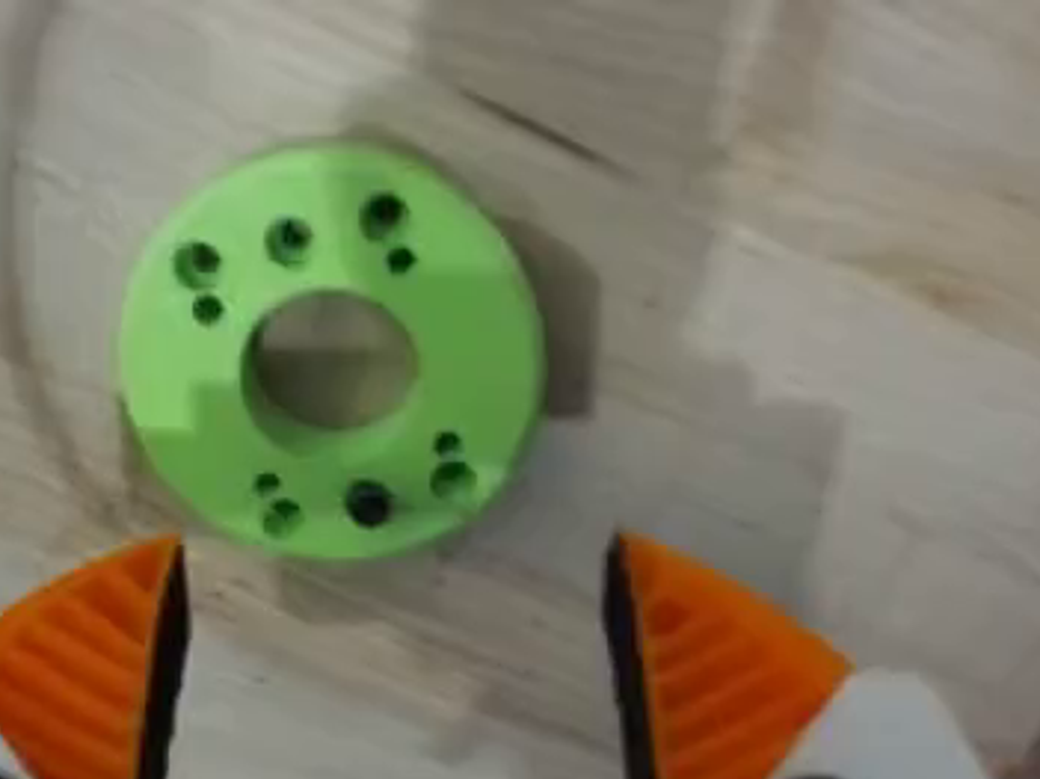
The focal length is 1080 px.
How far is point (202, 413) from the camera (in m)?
0.227
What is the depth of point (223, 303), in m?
0.217
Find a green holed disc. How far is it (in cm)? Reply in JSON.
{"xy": [321, 220], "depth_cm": 20.9}
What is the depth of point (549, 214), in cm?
22.7
